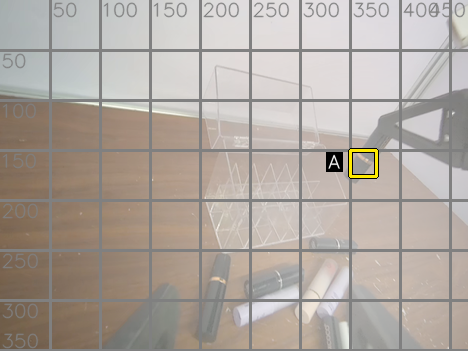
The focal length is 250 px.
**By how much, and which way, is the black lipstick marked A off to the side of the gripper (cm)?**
right 12.1

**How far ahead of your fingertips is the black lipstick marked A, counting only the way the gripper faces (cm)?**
18.8

